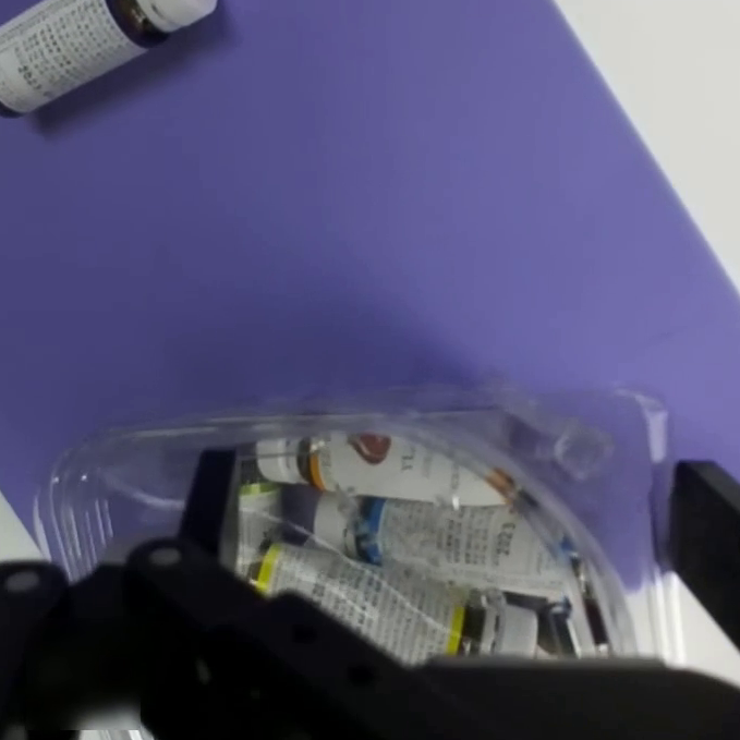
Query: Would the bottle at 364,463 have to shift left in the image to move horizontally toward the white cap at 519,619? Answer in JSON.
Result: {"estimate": "no"}
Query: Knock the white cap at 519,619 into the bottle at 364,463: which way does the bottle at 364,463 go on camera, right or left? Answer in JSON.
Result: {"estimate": "left"}
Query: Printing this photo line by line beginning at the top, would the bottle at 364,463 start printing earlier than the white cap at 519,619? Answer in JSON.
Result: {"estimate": "yes"}
